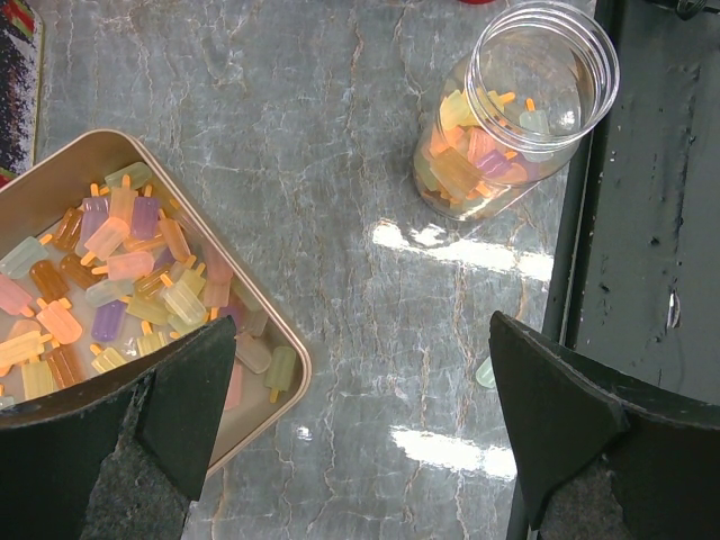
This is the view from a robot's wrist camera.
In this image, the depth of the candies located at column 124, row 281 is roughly 27.4cm.
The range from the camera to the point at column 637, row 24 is 33.0cm.
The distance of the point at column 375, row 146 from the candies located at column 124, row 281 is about 18.5cm.
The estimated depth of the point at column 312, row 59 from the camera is 31.0cm.
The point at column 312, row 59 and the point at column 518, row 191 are 17.7cm apart.
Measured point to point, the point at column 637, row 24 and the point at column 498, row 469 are 34.0cm apart.
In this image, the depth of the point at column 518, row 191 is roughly 23.5cm.
